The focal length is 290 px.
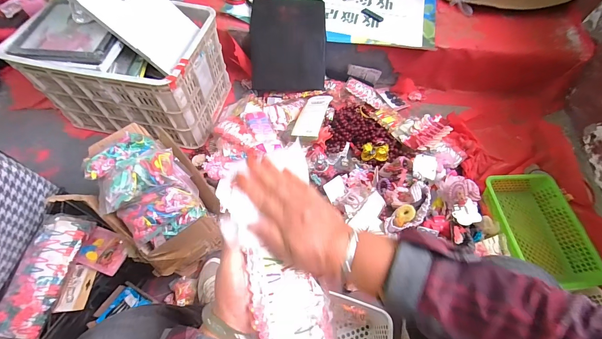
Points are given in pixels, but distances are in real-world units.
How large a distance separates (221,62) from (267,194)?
84.7 centimetres

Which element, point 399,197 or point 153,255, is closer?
point 153,255

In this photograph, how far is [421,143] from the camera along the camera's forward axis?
0.96m

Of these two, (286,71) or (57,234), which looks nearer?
(57,234)

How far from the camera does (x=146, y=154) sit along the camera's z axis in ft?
2.01

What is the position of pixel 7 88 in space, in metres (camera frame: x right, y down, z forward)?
(-1.142, -0.316, 1.131)

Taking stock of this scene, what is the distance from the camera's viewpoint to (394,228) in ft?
2.58

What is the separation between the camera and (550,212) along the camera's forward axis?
890 mm

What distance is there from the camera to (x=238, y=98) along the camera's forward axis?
1119mm

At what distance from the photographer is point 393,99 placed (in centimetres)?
112.4

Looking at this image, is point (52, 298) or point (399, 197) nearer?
point (52, 298)

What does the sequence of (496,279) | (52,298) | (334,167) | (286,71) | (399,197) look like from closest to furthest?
1. (496,279)
2. (52,298)
3. (399,197)
4. (334,167)
5. (286,71)

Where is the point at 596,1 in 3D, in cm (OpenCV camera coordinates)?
(112.8, -63.9, 106.9)

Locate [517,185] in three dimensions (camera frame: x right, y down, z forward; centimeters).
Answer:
(72.4, 5.3, 93.9)

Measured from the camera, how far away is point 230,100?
3.635ft

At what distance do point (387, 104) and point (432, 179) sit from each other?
0.39 metres

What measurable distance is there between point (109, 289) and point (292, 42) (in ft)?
3.06

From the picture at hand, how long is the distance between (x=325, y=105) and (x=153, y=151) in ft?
1.91

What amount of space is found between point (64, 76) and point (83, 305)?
0.60 meters

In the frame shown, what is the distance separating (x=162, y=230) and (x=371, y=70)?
0.95m

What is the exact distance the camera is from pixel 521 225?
892 millimetres

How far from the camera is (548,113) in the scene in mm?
1124

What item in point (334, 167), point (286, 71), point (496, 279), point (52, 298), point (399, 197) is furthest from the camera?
point (286, 71)
